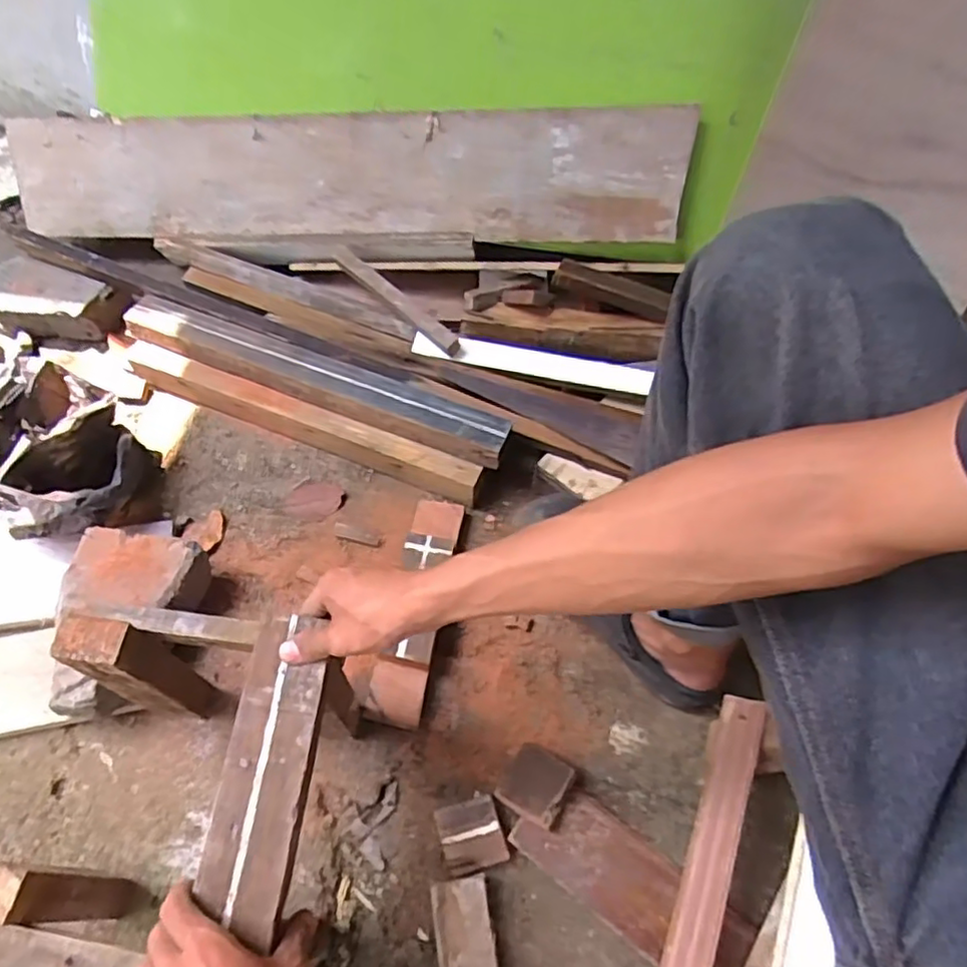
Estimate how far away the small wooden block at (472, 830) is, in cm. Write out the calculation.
Edges: (462, 801), (484, 871)
Actual span ≈ 7.4 cm
Span in pixels = sqrt((484 - 462)^2 + (871 - 801)^2) = 73 px
Focal length ≈ 660 px
Distance = focal length * actual span / span in pixels = 660 * 7.4 / 73 = 66.9 cm
